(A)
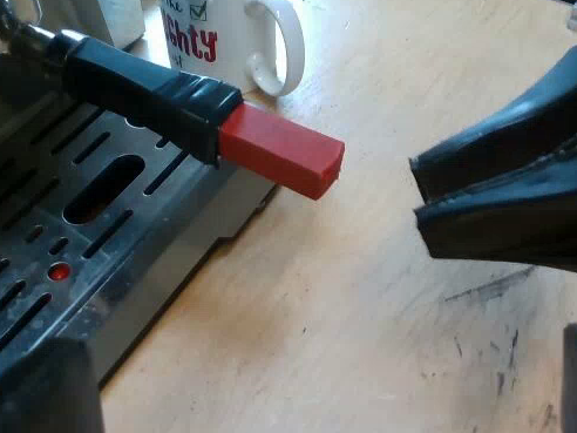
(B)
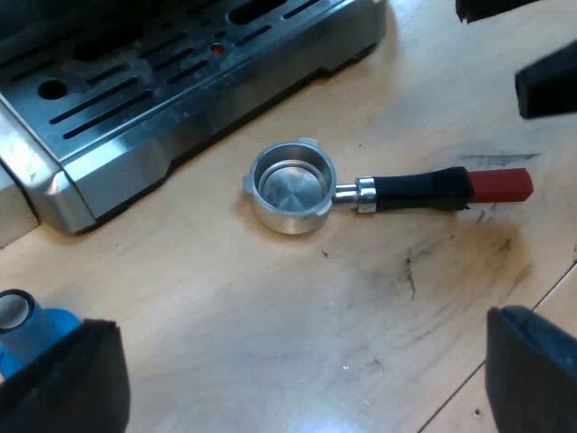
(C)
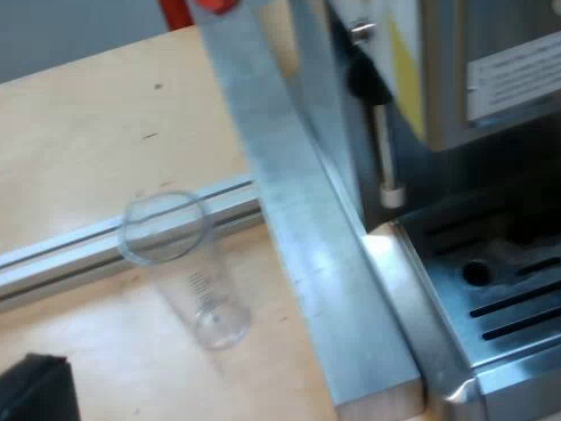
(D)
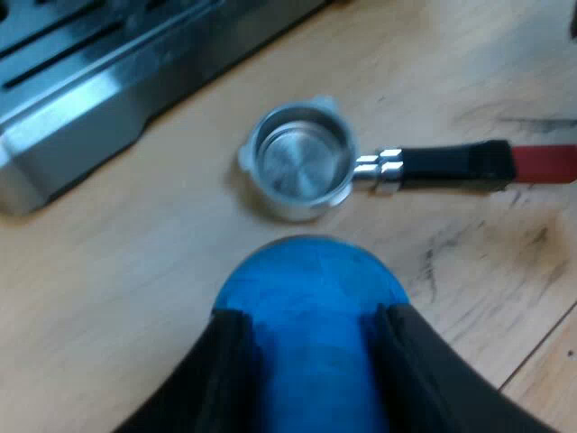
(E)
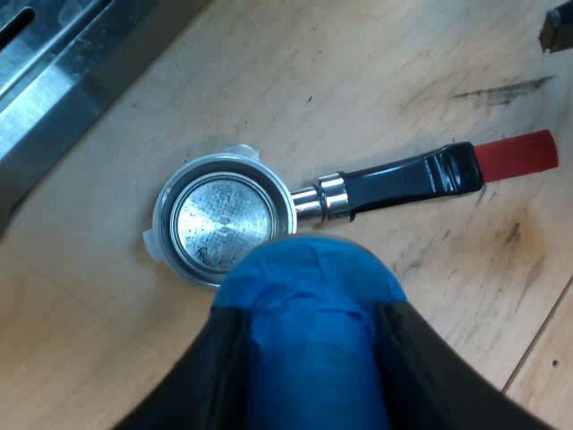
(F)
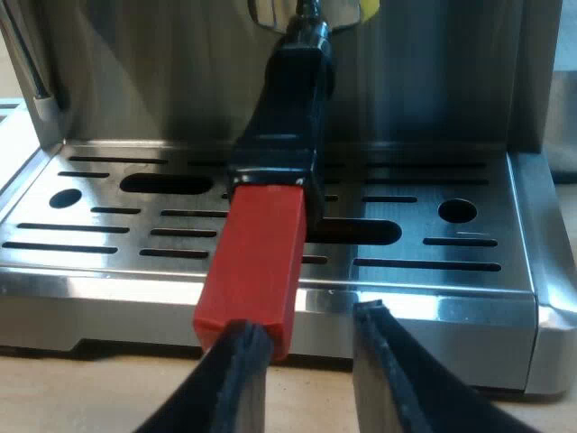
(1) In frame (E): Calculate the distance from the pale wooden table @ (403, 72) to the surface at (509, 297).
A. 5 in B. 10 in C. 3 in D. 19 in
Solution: A
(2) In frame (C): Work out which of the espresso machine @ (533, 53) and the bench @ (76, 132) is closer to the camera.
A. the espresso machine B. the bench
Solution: A
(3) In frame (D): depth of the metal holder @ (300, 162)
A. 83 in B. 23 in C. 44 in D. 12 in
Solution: D
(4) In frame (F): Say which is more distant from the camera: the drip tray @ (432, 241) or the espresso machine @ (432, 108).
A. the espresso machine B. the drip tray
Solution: A
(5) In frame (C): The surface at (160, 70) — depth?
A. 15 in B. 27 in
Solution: B
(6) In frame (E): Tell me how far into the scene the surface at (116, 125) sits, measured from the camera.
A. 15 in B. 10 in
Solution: B
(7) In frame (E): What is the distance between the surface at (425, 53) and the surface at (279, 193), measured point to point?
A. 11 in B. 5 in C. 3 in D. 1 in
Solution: B
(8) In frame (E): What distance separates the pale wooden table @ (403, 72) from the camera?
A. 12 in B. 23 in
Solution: A
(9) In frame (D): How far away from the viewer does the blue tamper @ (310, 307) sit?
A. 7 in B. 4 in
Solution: B
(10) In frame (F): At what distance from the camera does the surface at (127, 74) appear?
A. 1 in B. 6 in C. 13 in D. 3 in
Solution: C
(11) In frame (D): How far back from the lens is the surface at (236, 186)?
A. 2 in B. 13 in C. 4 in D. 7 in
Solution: B
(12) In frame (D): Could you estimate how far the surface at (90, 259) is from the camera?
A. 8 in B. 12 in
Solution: B
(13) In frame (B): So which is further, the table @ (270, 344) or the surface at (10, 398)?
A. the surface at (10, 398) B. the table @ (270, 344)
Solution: B
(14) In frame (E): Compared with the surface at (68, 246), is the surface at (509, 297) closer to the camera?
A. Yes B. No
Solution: B
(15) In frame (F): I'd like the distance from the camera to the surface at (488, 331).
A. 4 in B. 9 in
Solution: B
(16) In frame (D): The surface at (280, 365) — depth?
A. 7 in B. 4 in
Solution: B
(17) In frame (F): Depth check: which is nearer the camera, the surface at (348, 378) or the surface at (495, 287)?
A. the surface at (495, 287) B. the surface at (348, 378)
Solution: A
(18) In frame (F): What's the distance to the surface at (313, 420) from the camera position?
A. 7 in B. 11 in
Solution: B
